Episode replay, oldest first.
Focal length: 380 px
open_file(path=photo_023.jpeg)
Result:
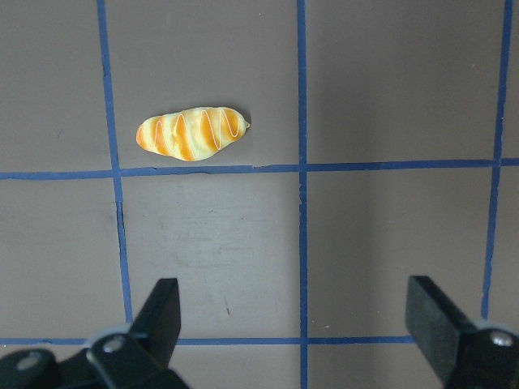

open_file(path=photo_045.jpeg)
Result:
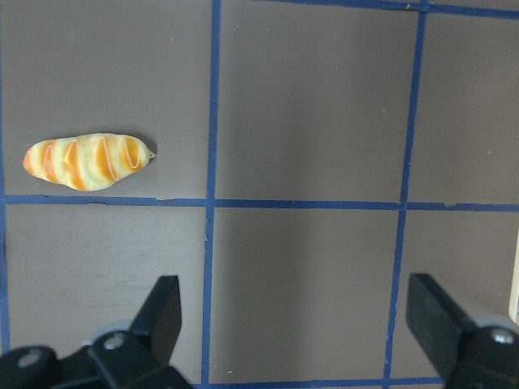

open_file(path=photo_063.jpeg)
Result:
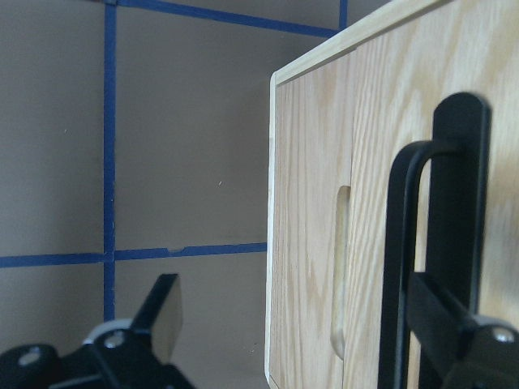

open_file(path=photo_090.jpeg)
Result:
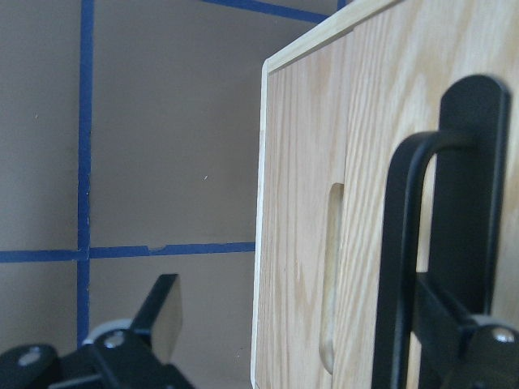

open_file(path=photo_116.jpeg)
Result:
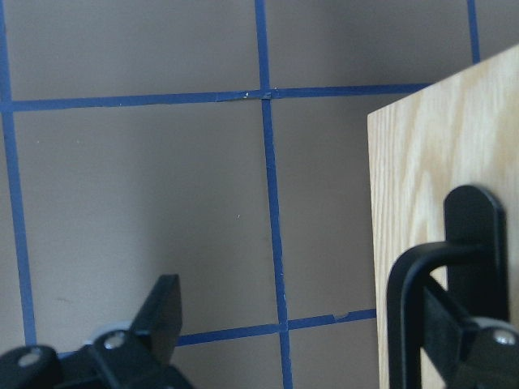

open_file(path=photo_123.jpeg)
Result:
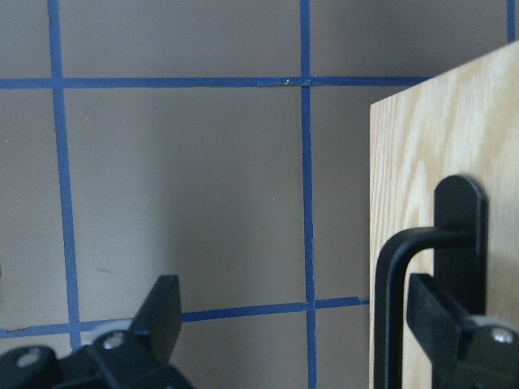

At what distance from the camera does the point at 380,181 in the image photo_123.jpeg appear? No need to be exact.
approximately 274 millimetres
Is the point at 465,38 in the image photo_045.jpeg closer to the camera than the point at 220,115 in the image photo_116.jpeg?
no
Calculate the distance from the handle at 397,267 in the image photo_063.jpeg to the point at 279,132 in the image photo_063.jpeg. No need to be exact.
approximately 241 millimetres
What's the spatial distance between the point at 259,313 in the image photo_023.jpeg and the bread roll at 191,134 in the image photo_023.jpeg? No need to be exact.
approximately 260 millimetres
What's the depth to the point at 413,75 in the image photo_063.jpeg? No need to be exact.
approximately 193 millimetres
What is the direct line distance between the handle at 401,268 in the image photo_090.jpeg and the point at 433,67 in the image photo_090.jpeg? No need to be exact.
approximately 87 millimetres
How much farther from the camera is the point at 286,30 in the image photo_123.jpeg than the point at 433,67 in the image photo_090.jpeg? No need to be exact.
229 millimetres
